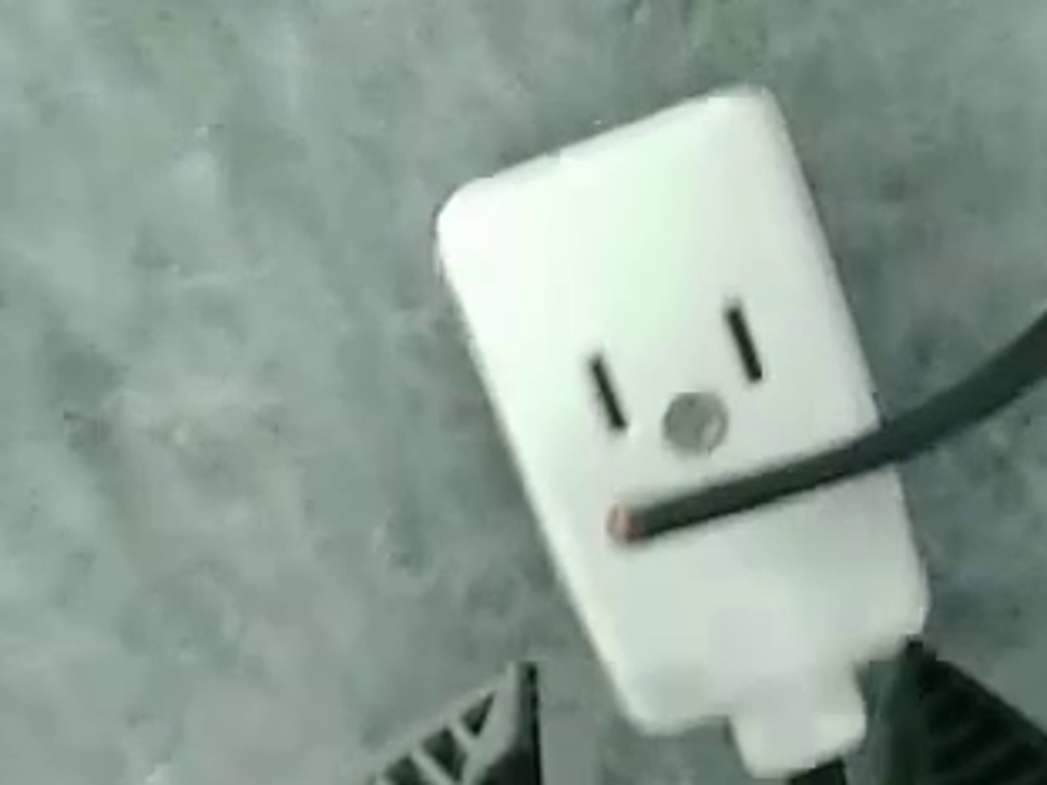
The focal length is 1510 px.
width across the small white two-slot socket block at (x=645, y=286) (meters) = 0.03
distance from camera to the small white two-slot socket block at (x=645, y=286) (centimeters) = 13
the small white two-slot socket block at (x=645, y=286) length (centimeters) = 6
